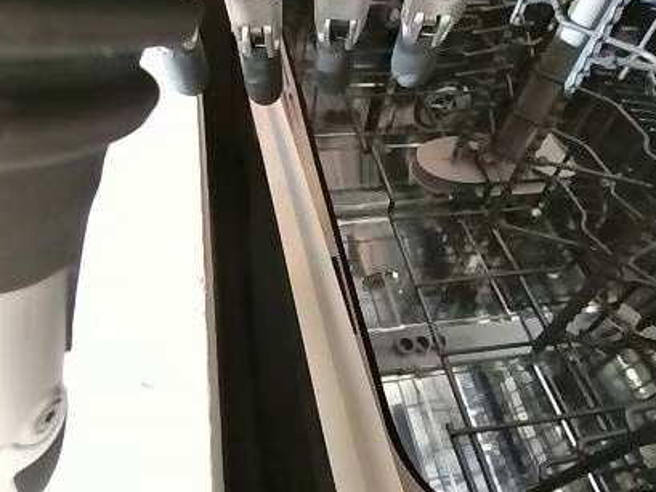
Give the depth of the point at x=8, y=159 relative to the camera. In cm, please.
5
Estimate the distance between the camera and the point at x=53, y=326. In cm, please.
7
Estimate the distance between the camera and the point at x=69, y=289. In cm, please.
7
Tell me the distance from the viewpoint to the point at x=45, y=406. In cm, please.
7
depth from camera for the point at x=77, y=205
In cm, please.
6
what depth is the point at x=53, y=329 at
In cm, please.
7
